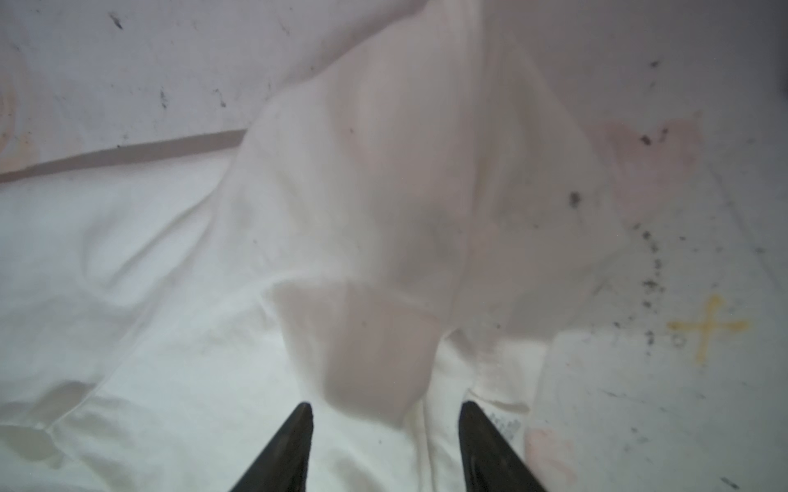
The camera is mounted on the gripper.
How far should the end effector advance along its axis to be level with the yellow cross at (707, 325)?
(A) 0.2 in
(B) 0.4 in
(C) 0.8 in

(C)

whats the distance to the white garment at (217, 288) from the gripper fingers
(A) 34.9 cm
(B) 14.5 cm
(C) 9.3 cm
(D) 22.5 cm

(C)

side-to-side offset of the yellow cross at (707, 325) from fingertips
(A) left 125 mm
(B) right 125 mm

(B)

